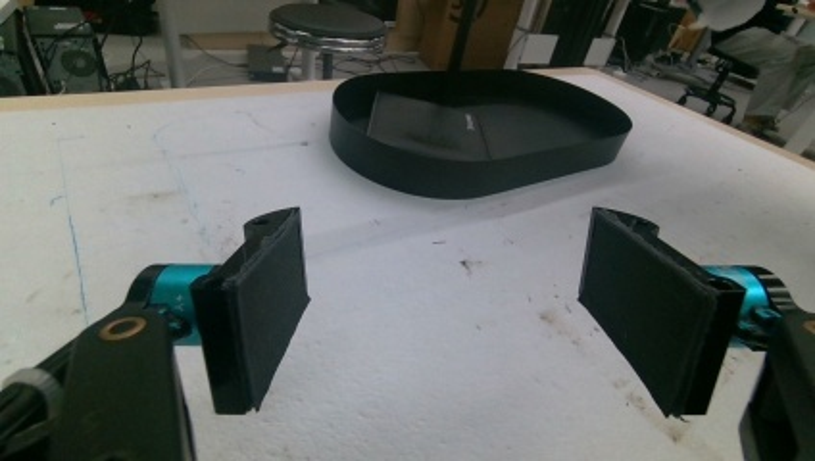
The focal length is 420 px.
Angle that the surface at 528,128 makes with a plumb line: 88°
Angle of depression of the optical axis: 37°
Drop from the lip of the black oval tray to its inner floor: 2.9 cm
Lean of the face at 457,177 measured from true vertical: 0°
